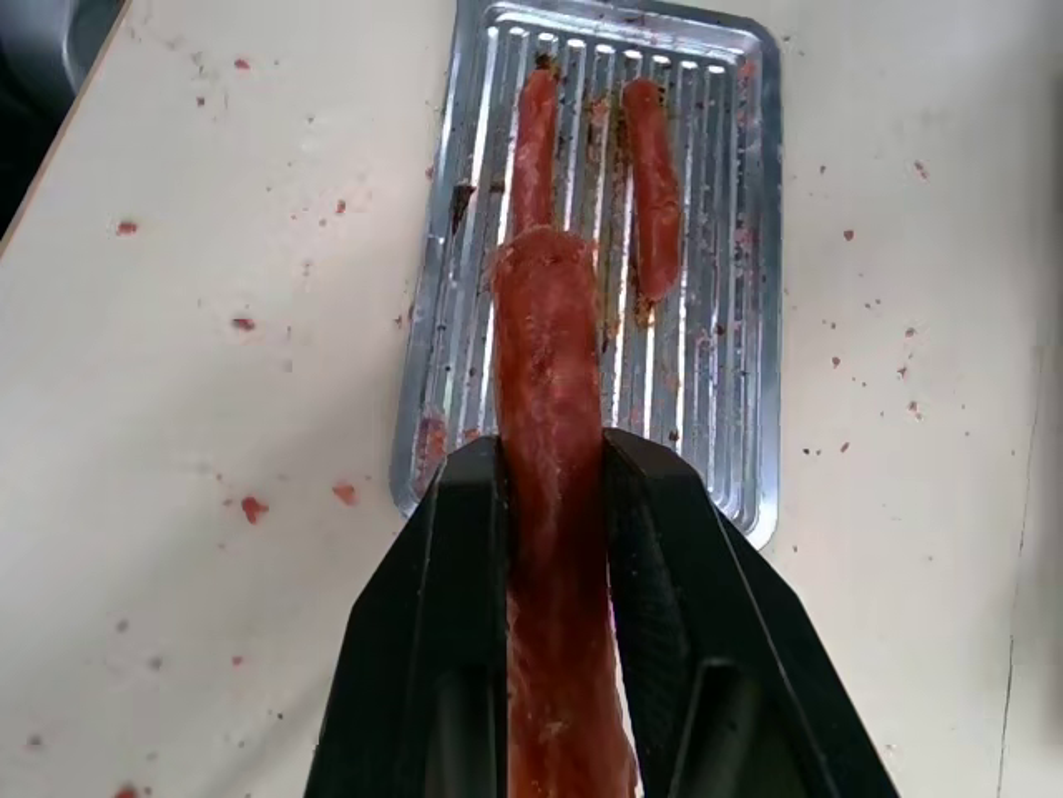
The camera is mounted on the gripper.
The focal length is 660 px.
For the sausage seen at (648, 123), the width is 0.016m.
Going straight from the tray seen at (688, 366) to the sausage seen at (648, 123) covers 0.097m.
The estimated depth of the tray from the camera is 0.254m.
